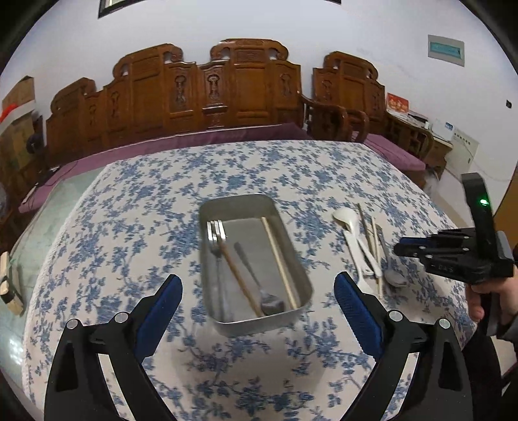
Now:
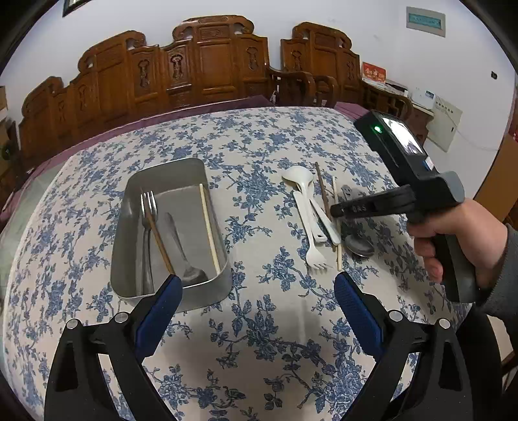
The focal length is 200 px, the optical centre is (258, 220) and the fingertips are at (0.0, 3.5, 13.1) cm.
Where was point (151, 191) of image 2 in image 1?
[219, 220]
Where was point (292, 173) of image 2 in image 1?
[342, 214]
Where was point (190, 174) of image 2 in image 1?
[256, 208]
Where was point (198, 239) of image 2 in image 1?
[270, 270]
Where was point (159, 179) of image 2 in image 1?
[228, 210]
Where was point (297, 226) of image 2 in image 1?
[348, 261]
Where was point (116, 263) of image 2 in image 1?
[204, 290]
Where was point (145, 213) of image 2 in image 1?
[217, 241]
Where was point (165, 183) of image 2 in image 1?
[233, 214]
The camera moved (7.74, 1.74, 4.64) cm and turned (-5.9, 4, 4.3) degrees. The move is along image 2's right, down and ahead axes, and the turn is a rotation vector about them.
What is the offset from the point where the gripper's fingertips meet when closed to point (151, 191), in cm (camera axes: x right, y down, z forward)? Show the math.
Same point in image 1: (219, 220)
Lens distortion: too large to triangulate
Estimated depth ≈ 27.6 cm
Right of the camera ≈ -16.7 cm
Down from the camera ≈ -4.4 cm
Offset = (right, down, depth) − fingertips = (-16.7, -4.4, 27.6) − (0.0, 3.5, 13.1) = (-16.7, -7.9, 14.5) cm
Would closing now pinch that exact spot? no
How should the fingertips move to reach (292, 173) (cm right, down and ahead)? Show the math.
Same point in image 1: (342, 214)
Lens distortion: too large to triangulate
Estimated depth ≈ 32.2 cm
Right of the camera ≈ 5.6 cm
Down from the camera ≈ -7.7 cm
Offset = (right, down, depth) − fingertips = (5.6, -7.7, 32.2) − (0.0, 3.5, 13.1) = (5.6, -11.2, 19.1) cm
Would closing now pinch that exact spot? no
